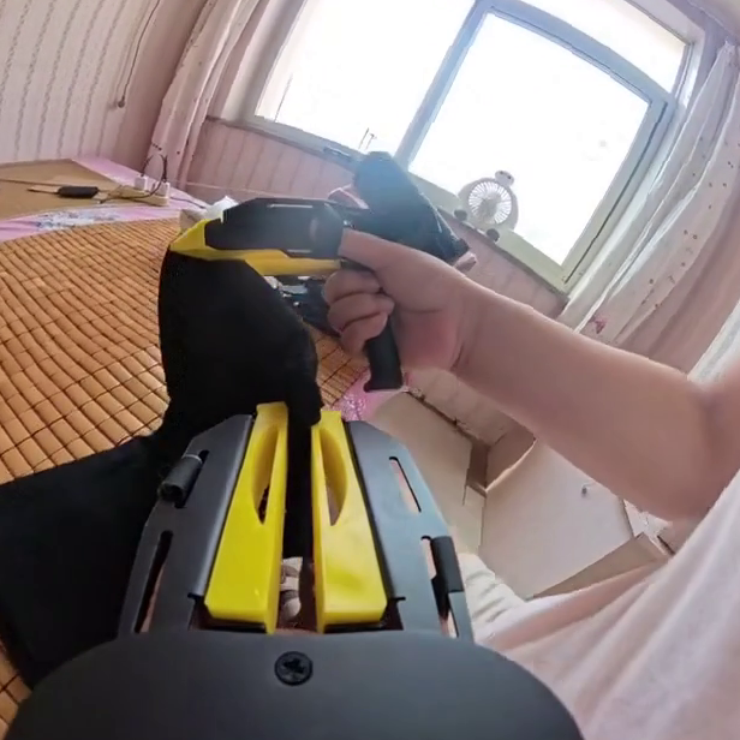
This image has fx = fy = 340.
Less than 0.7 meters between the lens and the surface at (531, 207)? no
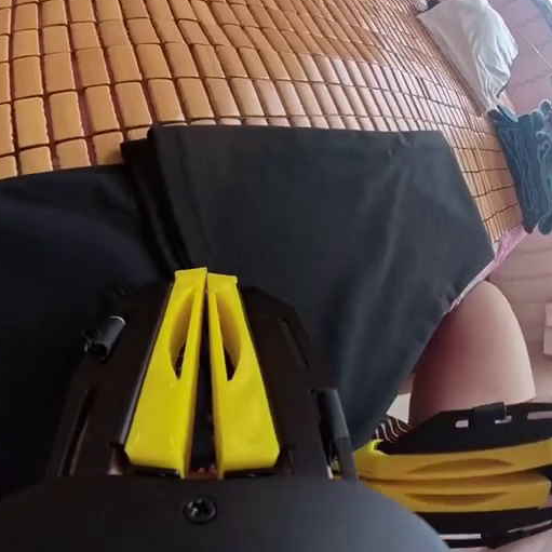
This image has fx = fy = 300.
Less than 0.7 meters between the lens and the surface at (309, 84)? yes
